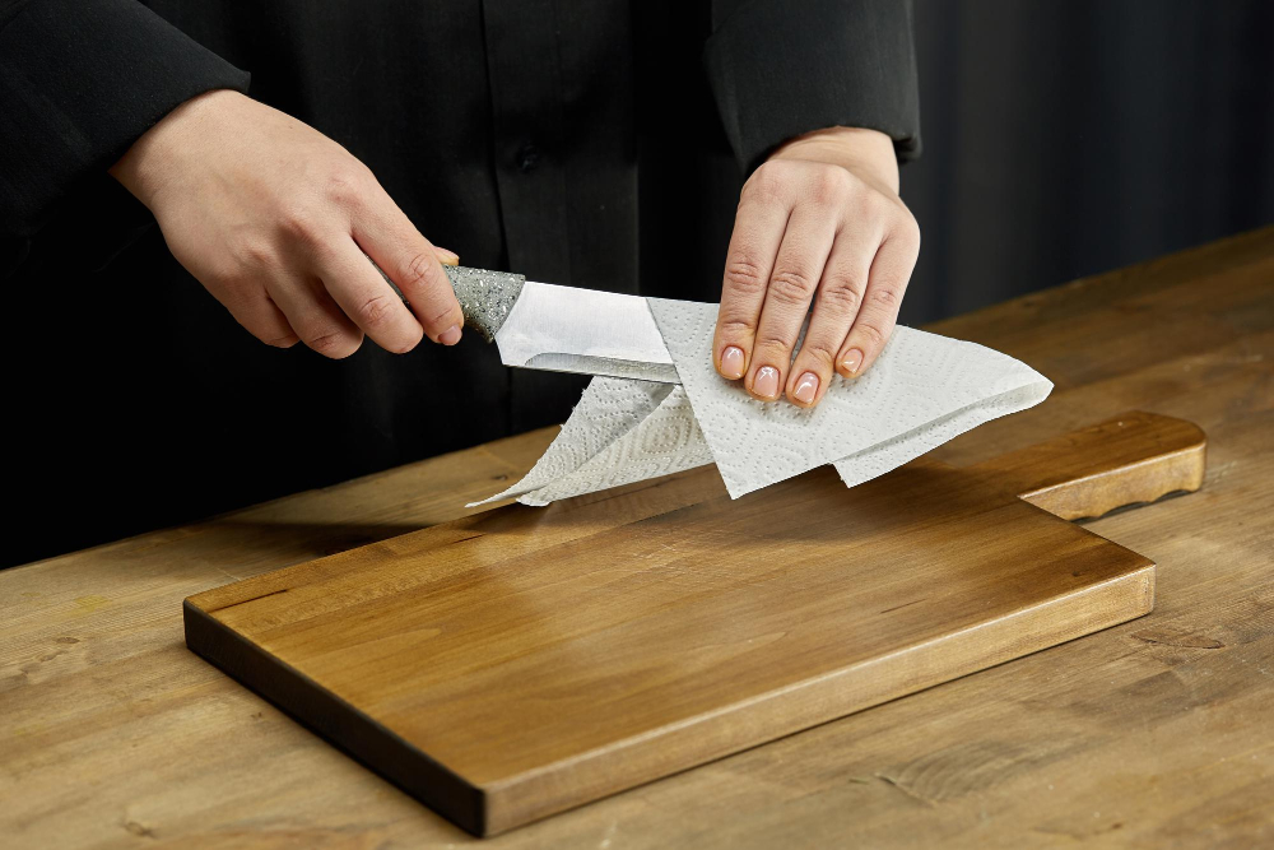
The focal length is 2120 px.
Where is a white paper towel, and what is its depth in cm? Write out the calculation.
Position in the image: (773, 431)
Edge pixels: (478, 502), (1049, 385)
Span in pixels = √((1049 − 478)² + (502 − 385)²) = 583 px
Real span ≈ 24.3 cm
Depth = focal length × real span ÷ span in pixels = 2120 × 24.3 ÷ 583 = 88.4 cm
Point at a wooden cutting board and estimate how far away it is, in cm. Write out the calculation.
Position in the image: (682, 612)
Edge pixels: (208, 658), (1202, 474)
Span in pixels = √((1202 − 208)² + (658 − 474)²) = 1011 px
Real span ≈ 38.1 cm
Depth = focal length × real span ÷ span in pixels = 2120 × 38.1 ÷ 1011 = 79.9 cm
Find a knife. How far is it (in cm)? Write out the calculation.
Position in the image: (562, 326)
Edge pixels: (381, 273), (672, 360)
Span in pixels = √((672 − 381)² + (360 − 273)²) = 304 px
Real span ≈ 12.6 cm
Depth = focal length × real span ÷ span in pixels = 2120 × 12.6 ÷ 304 = 87.9 cm
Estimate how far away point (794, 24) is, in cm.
104.3
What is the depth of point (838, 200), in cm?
92.1
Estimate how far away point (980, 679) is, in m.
0.786
